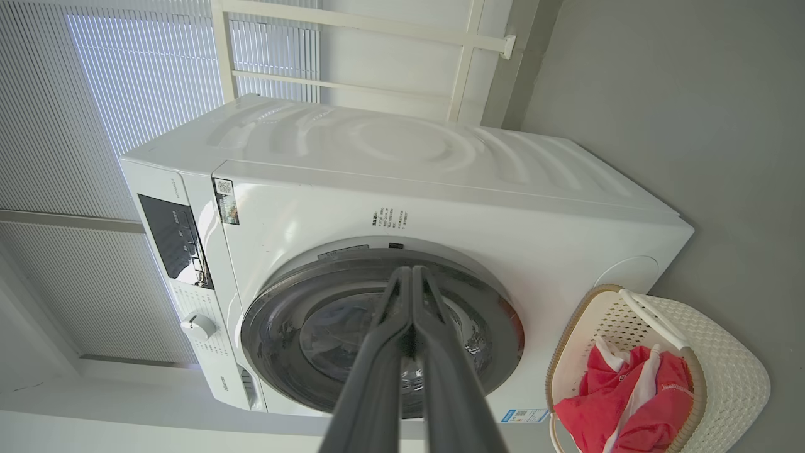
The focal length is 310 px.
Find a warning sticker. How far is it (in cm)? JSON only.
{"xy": [390, 218], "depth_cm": 41.2}
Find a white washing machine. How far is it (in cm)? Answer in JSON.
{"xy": [300, 197], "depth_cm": 40.0}
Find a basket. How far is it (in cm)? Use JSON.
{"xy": [727, 381], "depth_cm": 31.7}
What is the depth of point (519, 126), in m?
1.071
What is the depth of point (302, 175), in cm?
41.2
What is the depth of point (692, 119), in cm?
46.1
